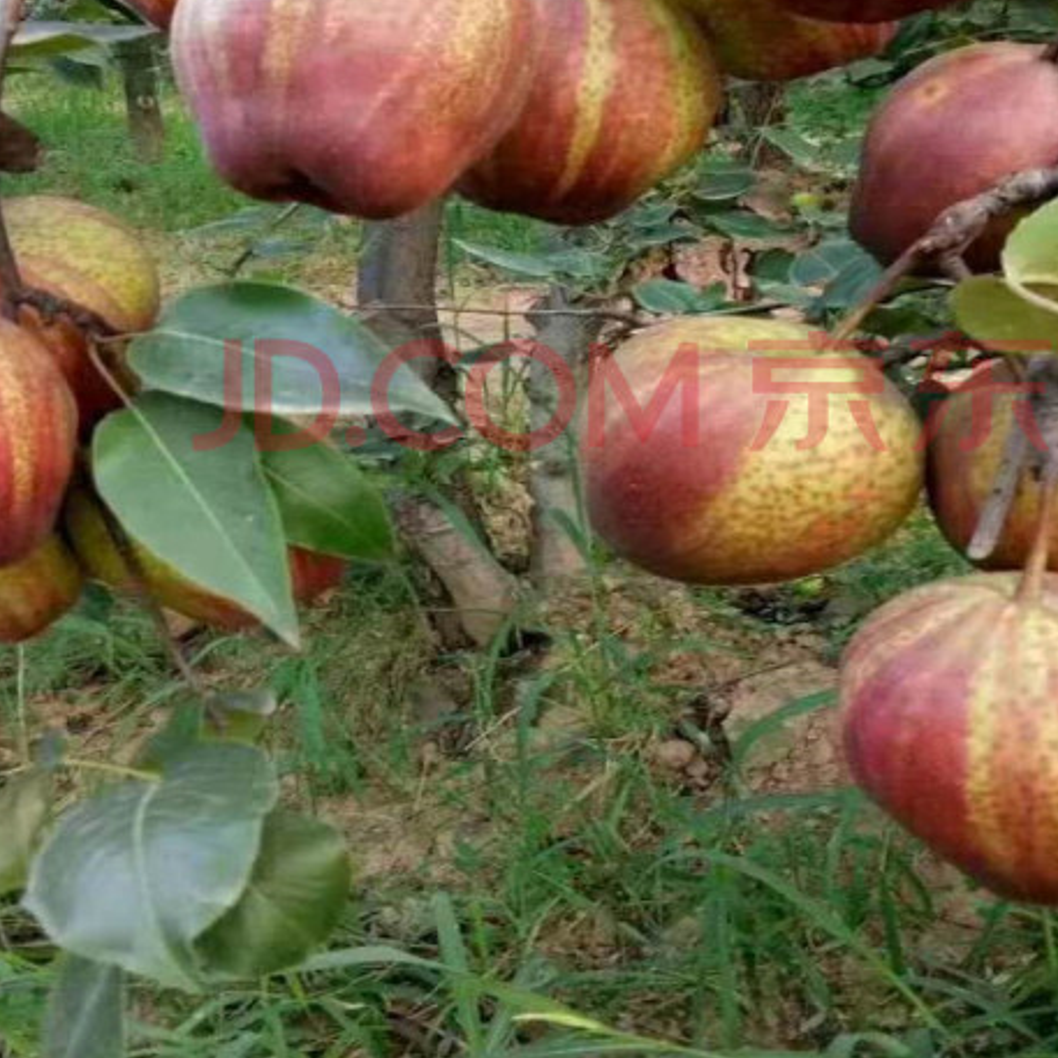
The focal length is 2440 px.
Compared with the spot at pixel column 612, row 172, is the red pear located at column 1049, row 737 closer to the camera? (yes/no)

yes

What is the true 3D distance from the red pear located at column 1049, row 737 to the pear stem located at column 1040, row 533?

0.041 meters

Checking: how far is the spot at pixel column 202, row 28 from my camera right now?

0.517 meters

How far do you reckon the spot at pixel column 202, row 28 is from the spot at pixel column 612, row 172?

0.117 meters

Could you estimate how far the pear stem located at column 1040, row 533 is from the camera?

0.480 meters

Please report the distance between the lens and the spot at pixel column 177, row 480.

0.505 meters

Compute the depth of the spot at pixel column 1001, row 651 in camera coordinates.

0.472 meters

